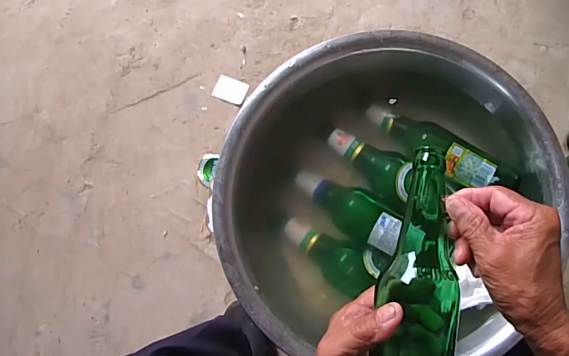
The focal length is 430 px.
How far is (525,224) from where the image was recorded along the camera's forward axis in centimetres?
27.1

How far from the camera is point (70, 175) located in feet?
2.824

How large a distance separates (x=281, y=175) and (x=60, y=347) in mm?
632

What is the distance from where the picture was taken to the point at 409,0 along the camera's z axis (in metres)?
0.920

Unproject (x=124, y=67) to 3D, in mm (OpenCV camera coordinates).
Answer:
(-368, -234, 901)

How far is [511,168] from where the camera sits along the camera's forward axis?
550 millimetres

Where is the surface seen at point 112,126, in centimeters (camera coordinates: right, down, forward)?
(-37.7, -10.1, 88.2)

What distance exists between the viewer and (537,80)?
863 millimetres

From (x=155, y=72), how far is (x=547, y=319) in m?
0.863

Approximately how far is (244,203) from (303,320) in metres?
0.162

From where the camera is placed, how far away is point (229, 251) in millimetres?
515

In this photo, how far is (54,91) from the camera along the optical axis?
2.936 feet

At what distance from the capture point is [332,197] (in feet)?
1.886

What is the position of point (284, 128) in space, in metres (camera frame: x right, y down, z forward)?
(-0.001, -0.065, 0.570)

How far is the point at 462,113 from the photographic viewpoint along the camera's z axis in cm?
56.9

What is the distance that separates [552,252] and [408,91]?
1.271ft
